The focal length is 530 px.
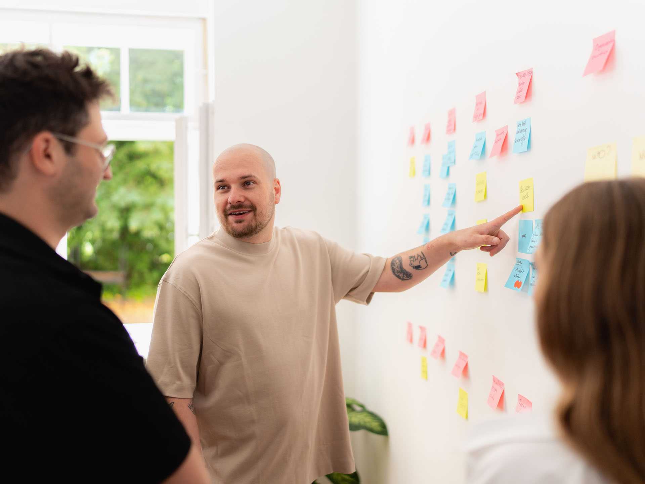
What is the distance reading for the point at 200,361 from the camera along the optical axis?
166 centimetres

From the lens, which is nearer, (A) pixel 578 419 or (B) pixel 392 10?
(A) pixel 578 419

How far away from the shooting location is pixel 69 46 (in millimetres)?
3354

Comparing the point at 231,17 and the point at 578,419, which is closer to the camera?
the point at 578,419

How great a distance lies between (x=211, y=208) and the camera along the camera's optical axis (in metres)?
2.91

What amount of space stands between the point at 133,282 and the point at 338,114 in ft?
23.0

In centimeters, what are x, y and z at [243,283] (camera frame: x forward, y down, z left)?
(170, 13, 25)

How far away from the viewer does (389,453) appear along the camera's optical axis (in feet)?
7.75

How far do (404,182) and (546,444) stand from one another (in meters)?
1.61

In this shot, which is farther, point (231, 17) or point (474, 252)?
point (231, 17)

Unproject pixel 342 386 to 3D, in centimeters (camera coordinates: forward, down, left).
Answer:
(188, 51, -7)

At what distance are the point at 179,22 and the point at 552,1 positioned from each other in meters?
2.71

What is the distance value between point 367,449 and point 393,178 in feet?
4.51

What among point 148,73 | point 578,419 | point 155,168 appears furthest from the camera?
point 155,168

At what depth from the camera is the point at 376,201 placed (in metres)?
2.54

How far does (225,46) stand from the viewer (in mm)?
2791

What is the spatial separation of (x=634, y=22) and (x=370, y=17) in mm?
1849

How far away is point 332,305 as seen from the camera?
1.86 meters

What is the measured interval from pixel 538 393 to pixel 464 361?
39 centimetres

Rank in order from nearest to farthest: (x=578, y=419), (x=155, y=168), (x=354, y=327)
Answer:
(x=578, y=419)
(x=354, y=327)
(x=155, y=168)

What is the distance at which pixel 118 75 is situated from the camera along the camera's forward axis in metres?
3.46

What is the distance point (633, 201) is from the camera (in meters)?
0.63

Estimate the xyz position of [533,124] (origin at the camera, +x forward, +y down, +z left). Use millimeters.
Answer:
(1265, -279, -504)
